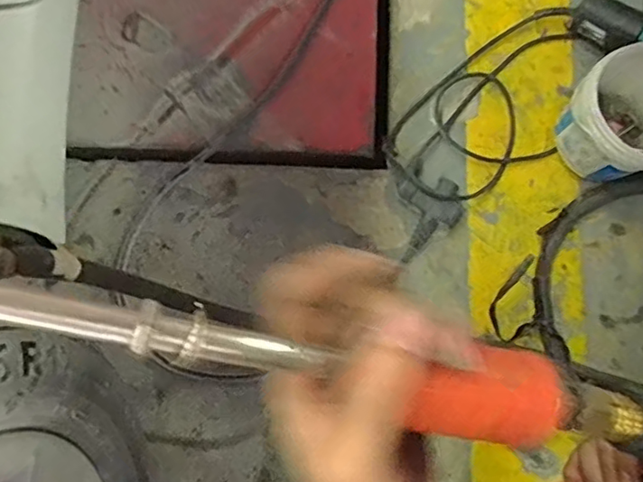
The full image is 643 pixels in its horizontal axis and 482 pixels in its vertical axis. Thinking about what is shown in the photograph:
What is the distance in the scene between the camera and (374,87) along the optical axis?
841 millimetres

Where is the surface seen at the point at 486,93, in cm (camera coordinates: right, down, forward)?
(22.9, -20.5, 81.0)

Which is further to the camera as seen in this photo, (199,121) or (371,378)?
(199,121)

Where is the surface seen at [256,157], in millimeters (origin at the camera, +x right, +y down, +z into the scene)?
(-90, -115, 819)

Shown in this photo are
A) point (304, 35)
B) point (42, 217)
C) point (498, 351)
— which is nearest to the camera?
point (498, 351)

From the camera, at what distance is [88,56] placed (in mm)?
862

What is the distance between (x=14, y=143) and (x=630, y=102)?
71.2 cm

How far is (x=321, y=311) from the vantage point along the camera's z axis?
281mm

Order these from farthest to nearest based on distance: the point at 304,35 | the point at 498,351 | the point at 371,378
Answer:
the point at 304,35 → the point at 498,351 → the point at 371,378

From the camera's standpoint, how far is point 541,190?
78.5 cm

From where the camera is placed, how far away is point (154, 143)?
0.831m

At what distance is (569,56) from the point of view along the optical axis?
81.6 centimetres

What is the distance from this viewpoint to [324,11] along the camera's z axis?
2.789ft

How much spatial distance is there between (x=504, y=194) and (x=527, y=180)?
0.126ft

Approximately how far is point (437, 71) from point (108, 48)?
1.542 feet

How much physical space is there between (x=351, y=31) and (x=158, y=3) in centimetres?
28.7

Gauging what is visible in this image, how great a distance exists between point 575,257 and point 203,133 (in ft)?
1.735

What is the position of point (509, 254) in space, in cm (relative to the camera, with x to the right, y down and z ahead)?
(24.9, 1.7, 77.0)

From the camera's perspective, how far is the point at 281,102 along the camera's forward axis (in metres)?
0.835

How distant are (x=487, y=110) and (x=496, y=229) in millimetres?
167

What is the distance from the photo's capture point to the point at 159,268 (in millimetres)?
781

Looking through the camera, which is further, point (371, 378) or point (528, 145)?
point (528, 145)

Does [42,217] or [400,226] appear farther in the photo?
[400,226]
